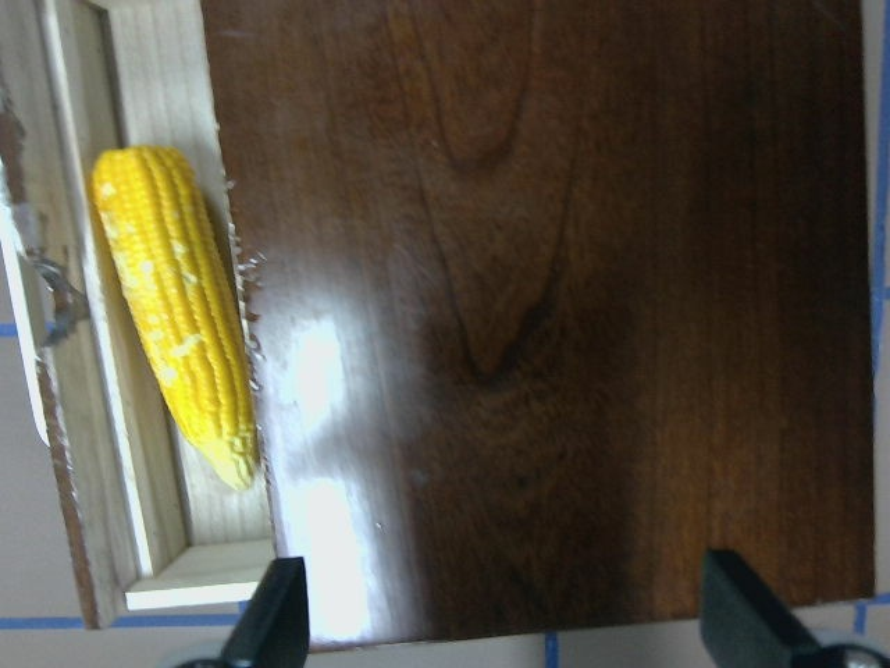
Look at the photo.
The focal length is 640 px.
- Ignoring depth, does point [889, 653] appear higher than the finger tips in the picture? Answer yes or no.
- no
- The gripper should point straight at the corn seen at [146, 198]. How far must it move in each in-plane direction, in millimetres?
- left 155 mm, up 105 mm
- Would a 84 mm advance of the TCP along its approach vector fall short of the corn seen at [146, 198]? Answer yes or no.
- yes
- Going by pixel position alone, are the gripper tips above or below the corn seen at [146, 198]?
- below
